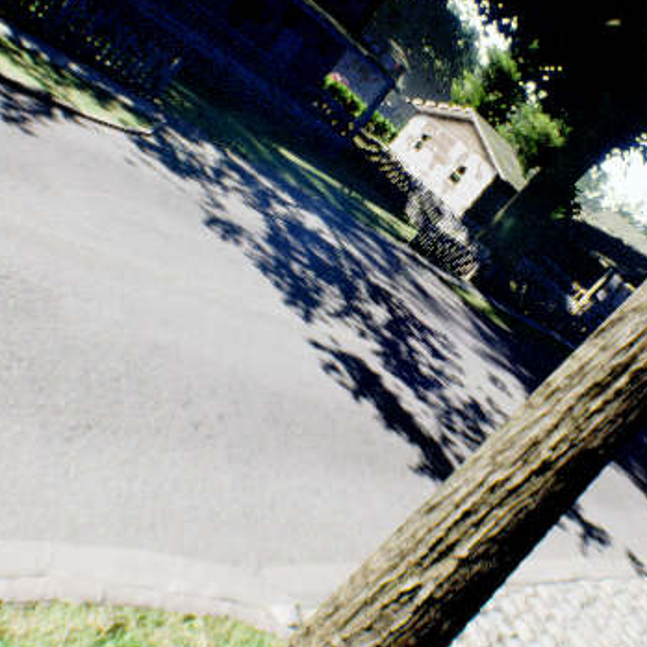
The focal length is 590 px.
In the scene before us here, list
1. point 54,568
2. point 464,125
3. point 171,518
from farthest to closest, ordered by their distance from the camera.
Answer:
point 464,125 → point 171,518 → point 54,568

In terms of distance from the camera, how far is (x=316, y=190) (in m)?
19.2

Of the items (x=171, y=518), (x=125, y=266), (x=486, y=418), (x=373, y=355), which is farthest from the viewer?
(x=486, y=418)

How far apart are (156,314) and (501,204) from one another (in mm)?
37389

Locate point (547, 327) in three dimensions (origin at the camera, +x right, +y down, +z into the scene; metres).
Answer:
(11.13, 0.16, 28.36)

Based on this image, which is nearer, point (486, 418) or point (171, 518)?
point (171, 518)

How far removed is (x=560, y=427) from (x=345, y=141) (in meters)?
22.9

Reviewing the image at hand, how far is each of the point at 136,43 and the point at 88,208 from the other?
7.07m

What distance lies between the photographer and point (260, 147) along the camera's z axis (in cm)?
1883

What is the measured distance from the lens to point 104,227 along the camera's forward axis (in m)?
8.64

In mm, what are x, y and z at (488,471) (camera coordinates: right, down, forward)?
(1172, 1011, 4223)

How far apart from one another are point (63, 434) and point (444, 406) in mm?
7423

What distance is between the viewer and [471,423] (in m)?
11.7

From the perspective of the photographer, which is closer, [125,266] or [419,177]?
[125,266]

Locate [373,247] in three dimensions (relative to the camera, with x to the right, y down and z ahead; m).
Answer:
(1.56, -2.35, 17.75)

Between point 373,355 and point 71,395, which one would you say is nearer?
point 71,395

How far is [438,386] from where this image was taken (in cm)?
1217

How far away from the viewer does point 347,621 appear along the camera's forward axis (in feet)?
15.5

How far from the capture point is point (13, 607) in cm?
424

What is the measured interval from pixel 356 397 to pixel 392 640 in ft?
16.5

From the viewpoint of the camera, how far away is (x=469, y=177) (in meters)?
36.9

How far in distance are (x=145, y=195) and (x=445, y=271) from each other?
14177 mm

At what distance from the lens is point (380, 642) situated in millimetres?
4569
